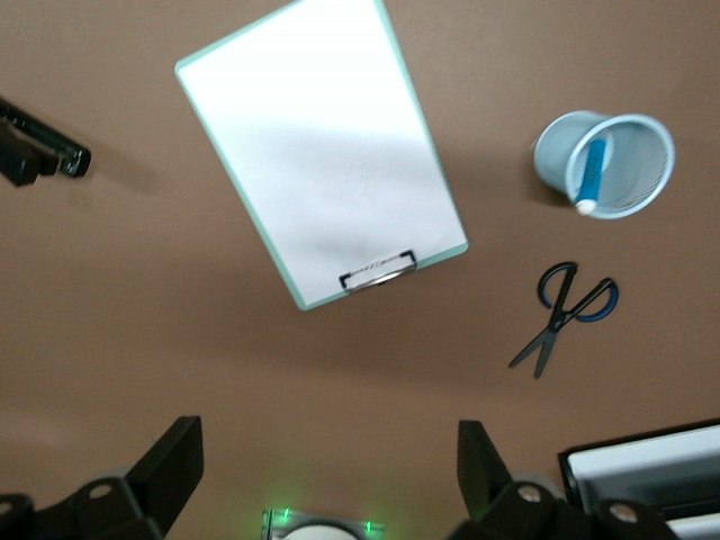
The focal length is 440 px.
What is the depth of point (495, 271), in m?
0.521
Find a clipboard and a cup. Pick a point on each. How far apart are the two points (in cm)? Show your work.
Clipboard: at (304, 100), depth ≈ 45.7 cm
Cup: at (638, 156), depth ≈ 41.1 cm
Gap across the image ≈ 33.2 cm
Depth gap = 45.7 - 41.1 = 4.6 cm
Distance = √(gap across the image² + depth gap²) = √(33.2² + 4.6²) = 33.5 cm
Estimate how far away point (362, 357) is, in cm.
57.6
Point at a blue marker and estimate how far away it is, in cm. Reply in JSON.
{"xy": [586, 203], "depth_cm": 37.2}
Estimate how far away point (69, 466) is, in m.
0.677
